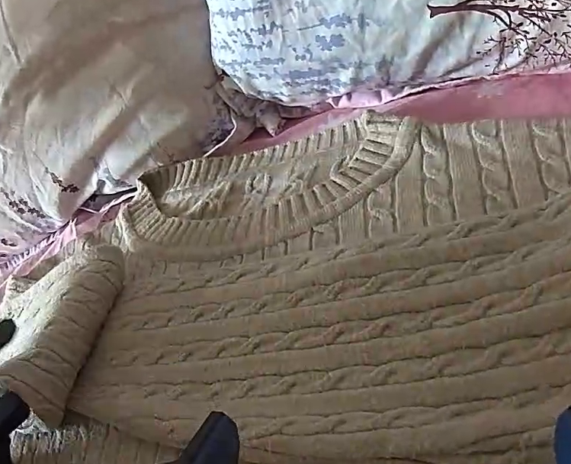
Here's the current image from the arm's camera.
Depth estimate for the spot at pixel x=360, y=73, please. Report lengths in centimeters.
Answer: 26.1 centimeters
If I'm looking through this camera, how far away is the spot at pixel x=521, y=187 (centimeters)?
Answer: 19.1 centimeters
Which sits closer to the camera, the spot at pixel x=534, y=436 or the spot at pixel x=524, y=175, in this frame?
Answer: the spot at pixel x=534, y=436
